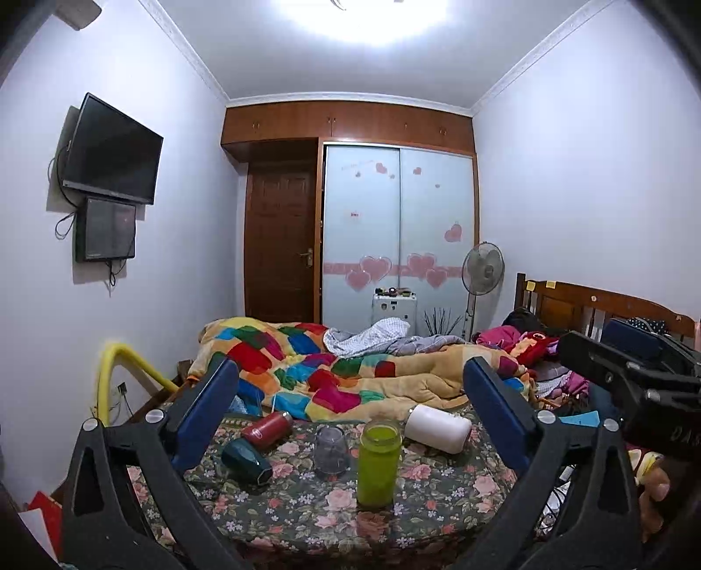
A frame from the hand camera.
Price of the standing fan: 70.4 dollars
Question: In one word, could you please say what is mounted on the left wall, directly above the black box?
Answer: Television

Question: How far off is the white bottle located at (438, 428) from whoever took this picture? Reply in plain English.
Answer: The white bottle located at (438, 428) sits 19 inches from the camera.

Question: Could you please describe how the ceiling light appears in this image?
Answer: Very bright and overexposed

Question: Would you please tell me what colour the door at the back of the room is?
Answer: The door is dark brown.

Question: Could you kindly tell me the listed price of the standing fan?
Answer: The standing fan is listed at 70.4 dollars.

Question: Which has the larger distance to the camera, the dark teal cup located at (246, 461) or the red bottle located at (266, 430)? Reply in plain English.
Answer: When the dark teal cup located at (246, 461) and the red bottle located at (266, 430) are compared by camera distance, the farther is the red bottle.

